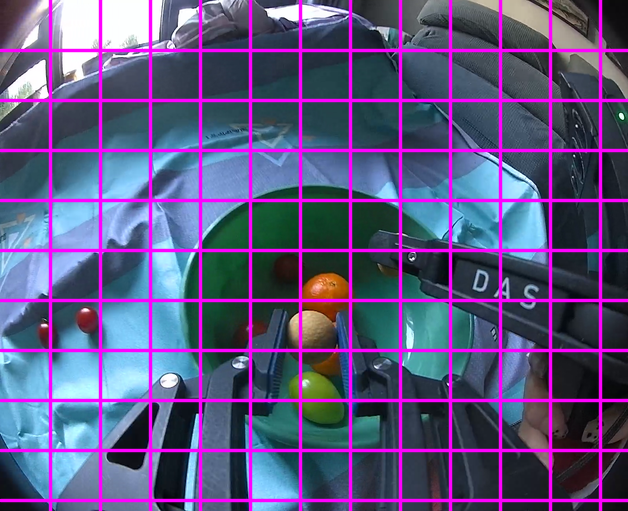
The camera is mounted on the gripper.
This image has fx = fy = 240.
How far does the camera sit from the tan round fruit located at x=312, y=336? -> About 10.6 centimeters from the camera.
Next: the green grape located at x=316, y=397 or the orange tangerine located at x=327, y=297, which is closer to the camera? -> That's the green grape.
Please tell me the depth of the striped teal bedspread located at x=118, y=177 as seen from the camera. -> Somewhere near 29.1 centimeters.
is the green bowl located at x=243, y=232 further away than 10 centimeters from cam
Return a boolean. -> true
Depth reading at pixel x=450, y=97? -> Approximately 47.6 centimeters.
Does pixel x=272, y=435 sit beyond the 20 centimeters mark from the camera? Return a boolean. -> false
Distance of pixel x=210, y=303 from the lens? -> Close to 16.4 centimeters.
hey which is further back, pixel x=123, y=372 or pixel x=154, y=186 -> I'd go with pixel x=154, y=186.
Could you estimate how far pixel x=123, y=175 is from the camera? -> That's 29.5 centimeters.
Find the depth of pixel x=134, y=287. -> Depth: 19.2 centimeters.
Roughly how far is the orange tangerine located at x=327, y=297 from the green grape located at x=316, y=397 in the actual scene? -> My estimate is 7.6 centimeters.
